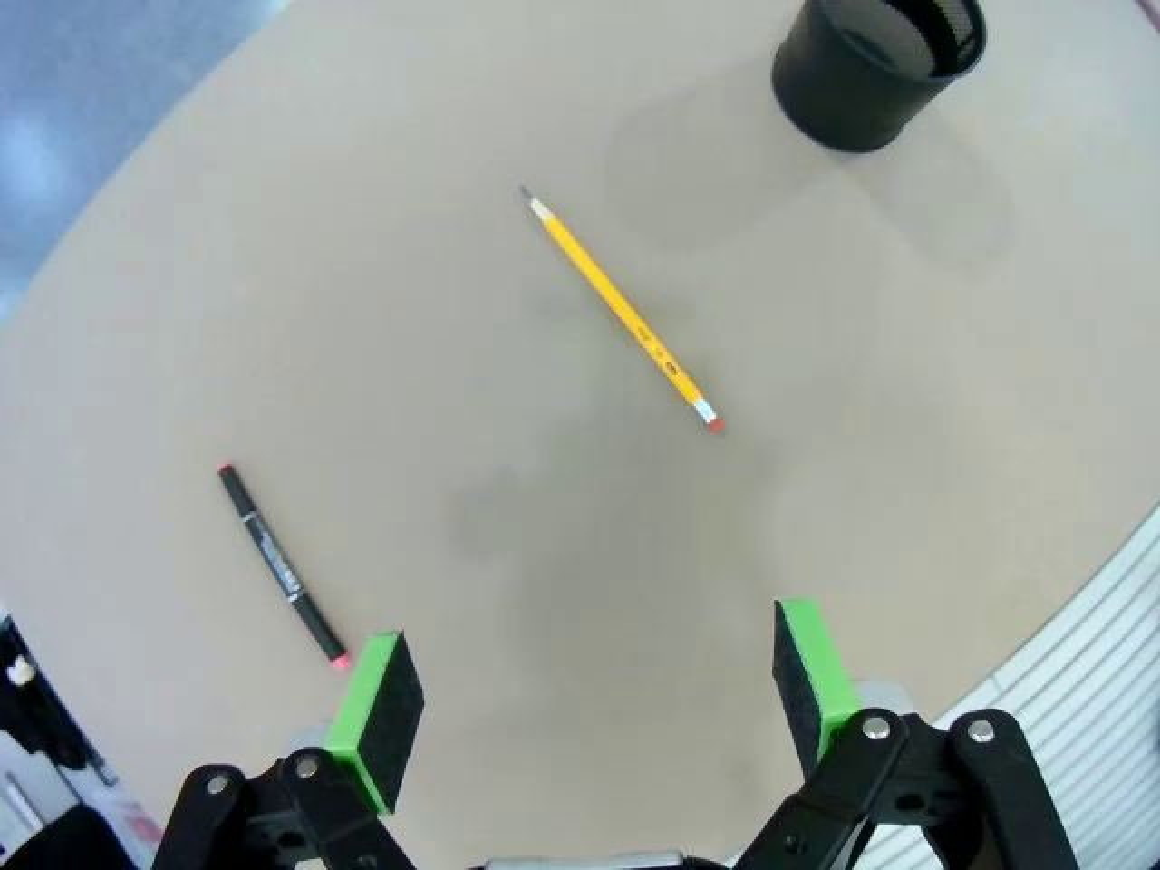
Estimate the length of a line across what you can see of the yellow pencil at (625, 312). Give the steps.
Actual size ~ 16.6 cm
Edges: (521, 185), (721, 429)
Apparent size = sqrt((721 - 521)**2 + (429 - 185)**2) = 315 px
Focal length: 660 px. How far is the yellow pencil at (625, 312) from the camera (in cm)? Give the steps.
Distance = focal length * actual size / apparent size = 660 * 16.6 / 315 = 34.8 cm
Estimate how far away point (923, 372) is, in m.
0.326
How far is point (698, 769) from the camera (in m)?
0.351
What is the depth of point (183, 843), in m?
0.072
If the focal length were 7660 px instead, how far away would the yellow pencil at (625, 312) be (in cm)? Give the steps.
Distance = focal length * actual size / apparent size = 7660 * 16.6 / 315 = 403.7 cm
